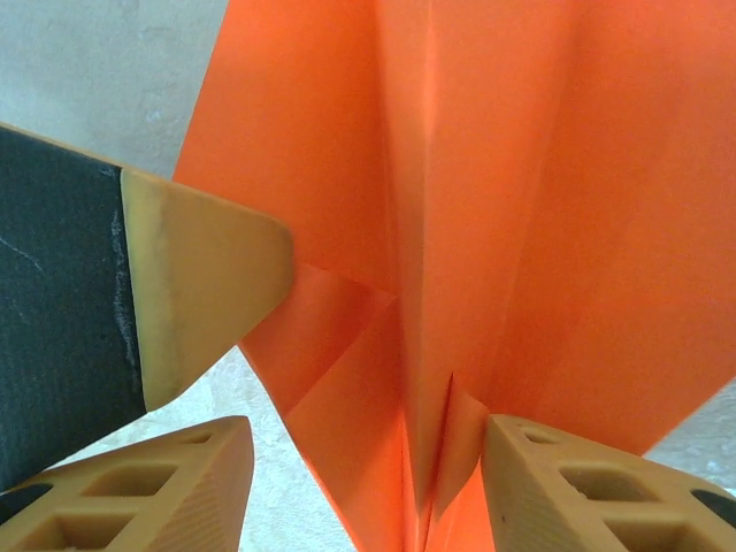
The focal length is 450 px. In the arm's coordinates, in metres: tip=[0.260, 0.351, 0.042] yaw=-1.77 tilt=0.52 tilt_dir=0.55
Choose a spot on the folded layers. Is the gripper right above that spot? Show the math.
Folded layers: at (518, 173)
Spot straight below the gripper: (405, 395)
Gap right in the image ~ 0.027 m
Gap up in the image ~ 0.054 m
Image right, in the arm's axes = (cos(yaw), sin(yaw)) = (cos(-1.77), sin(-1.77)) = (-0.198, -0.980)
Image up, in the arm's axes = (-sin(yaw), cos(yaw)) = (0.980, -0.198)
Move = gap right * image right + gap up * image up = 0.027 * (-0.198, -0.980) + 0.054 * (0.980, -0.198) = (0.048, -0.037) m
New position = tip + move = (0.260, 0.351) + (0.048, -0.037) = (0.308, 0.314) m
Length of the move = sqrt(0.048**2 + (-0.037)**2) = 0.061 m
Lined up (within 0.02 m)? 0.061 >= 0.02, so no
